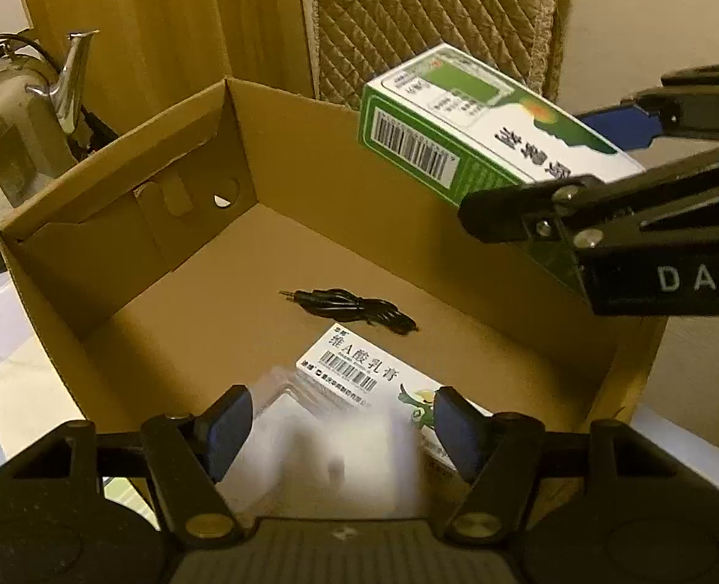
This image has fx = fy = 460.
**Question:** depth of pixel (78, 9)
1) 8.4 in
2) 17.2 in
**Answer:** 2) 17.2 in

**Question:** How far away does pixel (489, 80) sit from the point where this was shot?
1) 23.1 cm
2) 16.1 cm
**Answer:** 2) 16.1 cm

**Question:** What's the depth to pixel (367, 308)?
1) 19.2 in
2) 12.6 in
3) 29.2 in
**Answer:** 2) 12.6 in

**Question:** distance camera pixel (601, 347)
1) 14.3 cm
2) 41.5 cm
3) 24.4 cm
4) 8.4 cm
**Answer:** 3) 24.4 cm

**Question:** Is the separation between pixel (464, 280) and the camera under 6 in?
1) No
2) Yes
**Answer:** 1) No

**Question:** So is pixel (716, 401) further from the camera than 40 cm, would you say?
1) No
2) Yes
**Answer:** 2) Yes

